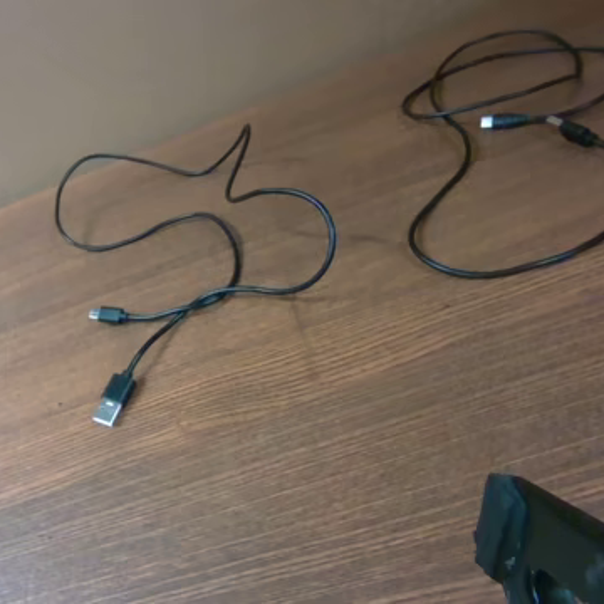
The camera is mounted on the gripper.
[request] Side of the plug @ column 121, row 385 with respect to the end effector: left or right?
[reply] Left
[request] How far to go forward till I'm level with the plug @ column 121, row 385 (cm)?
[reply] 18.3 cm
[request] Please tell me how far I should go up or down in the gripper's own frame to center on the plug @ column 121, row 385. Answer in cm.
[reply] Down 9.7 cm
